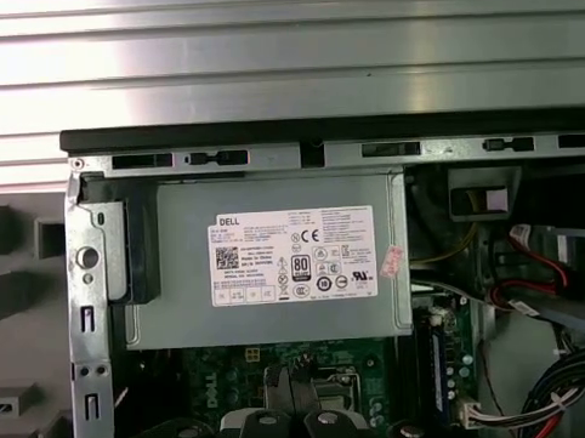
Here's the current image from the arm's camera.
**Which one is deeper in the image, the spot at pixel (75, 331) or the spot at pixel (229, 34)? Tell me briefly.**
Looks like the spot at pixel (229, 34).

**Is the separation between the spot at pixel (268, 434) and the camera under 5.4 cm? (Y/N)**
N

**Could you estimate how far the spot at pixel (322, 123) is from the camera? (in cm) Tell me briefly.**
Around 21.2 cm.

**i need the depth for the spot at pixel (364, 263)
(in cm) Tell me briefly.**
Somewhere near 22.7 cm.

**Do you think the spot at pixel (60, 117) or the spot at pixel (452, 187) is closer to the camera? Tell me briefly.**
The spot at pixel (452, 187), by the look of it.

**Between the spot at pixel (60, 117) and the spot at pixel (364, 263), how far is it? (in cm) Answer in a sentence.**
I'd say 27.5 cm.

